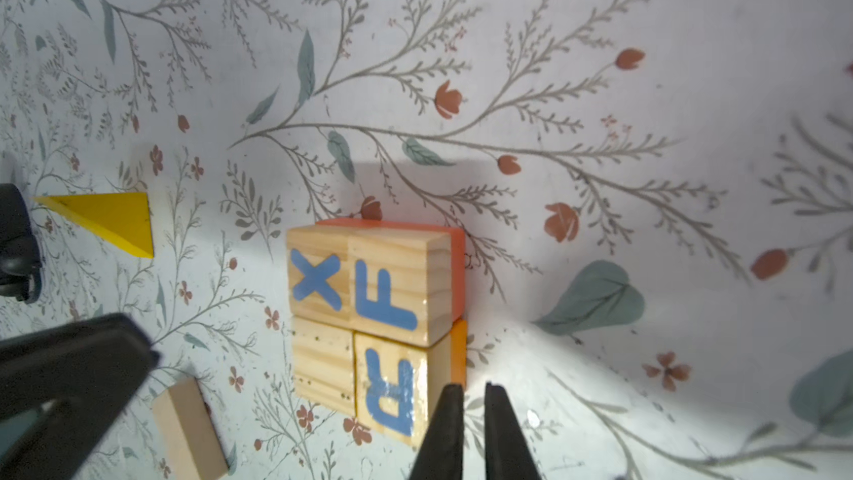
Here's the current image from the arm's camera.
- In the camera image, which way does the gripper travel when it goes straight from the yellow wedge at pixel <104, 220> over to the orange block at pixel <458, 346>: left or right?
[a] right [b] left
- a
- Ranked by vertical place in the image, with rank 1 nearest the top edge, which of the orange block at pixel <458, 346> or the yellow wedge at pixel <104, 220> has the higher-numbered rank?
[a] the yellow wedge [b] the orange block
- b
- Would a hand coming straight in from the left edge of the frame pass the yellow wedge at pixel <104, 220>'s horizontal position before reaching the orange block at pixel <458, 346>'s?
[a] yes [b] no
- a
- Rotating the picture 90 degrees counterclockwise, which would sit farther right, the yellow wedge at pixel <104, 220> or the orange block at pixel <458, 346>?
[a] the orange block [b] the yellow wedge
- a
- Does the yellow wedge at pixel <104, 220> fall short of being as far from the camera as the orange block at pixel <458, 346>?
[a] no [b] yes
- a
